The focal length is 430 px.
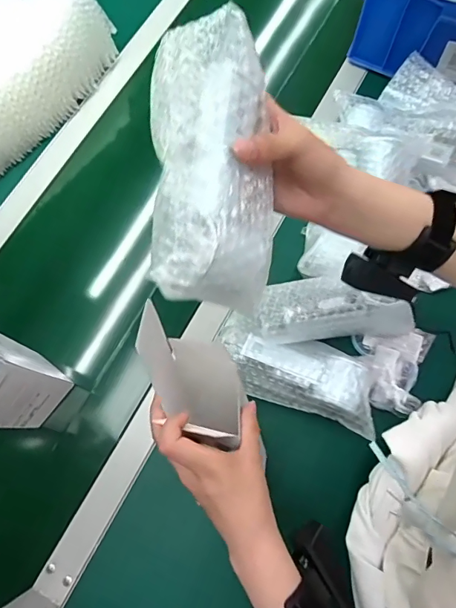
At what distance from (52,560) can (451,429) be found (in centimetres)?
47.1

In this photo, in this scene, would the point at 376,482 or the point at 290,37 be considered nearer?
the point at 376,482

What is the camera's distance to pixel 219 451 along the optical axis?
33.7 centimetres

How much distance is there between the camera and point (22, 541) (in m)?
0.83

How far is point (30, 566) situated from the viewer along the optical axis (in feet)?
2.81

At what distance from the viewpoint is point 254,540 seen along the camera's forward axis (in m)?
0.33

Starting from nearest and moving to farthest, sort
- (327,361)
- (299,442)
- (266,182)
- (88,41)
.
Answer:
1. (266,182)
2. (327,361)
3. (299,442)
4. (88,41)

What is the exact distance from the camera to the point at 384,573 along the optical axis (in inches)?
16.18

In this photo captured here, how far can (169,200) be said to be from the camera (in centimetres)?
27.8

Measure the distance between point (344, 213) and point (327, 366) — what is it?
0.22 meters

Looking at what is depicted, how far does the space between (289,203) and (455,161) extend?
36.1 cm

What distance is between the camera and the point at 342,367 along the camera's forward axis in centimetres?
50.1

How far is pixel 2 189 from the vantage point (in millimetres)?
661

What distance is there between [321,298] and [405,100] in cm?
35.3

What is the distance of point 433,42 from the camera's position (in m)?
0.62

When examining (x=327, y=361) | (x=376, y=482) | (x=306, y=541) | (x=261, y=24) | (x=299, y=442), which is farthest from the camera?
(x=261, y=24)

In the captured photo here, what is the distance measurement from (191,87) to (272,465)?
455 mm

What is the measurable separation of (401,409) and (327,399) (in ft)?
0.30

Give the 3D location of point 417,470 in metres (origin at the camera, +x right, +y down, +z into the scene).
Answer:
(0.187, 0.165, 0.426)

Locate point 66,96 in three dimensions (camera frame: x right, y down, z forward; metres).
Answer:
(-0.254, -0.325, 0.665)

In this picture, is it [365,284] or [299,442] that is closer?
[365,284]

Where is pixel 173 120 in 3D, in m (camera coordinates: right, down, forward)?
(-0.035, -0.118, 0.276)

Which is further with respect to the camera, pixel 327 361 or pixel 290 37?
pixel 290 37
